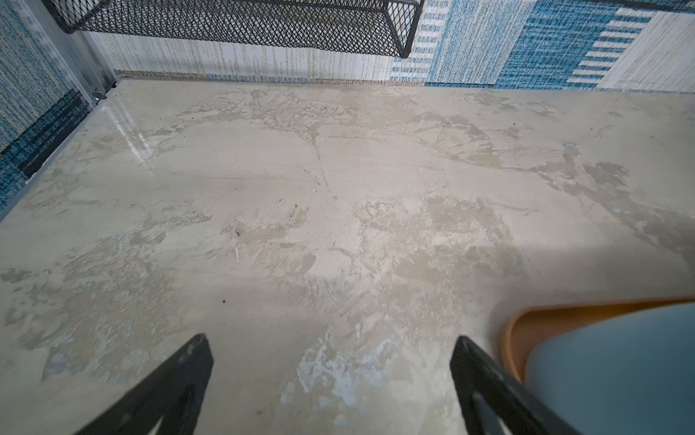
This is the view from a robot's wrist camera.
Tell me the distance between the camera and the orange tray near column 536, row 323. The scene depth at the orange tray is 172 mm.
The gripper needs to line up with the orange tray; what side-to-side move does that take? The side-to-side move that centers the gripper on the orange tray is 146 mm to the right.
